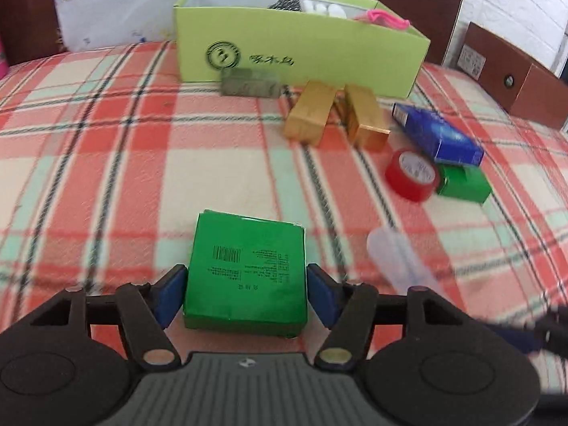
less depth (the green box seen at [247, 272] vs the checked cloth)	the green box
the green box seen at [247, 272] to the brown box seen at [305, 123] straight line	14 centimeters
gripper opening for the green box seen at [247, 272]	6 centimeters
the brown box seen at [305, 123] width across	3 centimeters
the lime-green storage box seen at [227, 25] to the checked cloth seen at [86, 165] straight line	18 centimeters
